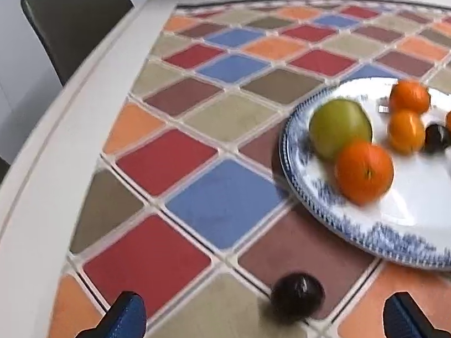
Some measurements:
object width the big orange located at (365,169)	40mm
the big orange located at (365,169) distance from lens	208mm
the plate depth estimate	217mm
